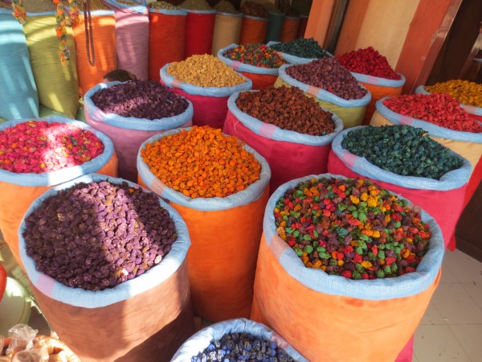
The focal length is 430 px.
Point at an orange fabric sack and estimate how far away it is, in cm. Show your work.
Position in the image: (218, 240)
Opposite edges: (179, 129), (237, 316)
Size in the image = √((237 − 179)² + (316 − 129)²) = 196 px
Actual size ≈ 66.9 cm
Distance = focal length × actual size / size in the image = 430 × 66.9 / 196 = 146.8 cm
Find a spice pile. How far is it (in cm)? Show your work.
Position in the image: (351, 228)
Opposite edges: (275, 208), (426, 248)
Size in the image = √((426 − 275)² + (248 − 208)²) = 156 px
Actual size ≈ 44.7 cm
Distance = focal length × actual size / size in the image = 430 × 44.7 / 156 = 123.2 cm
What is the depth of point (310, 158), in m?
1.656
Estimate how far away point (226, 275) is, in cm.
151.0
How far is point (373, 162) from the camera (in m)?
1.485
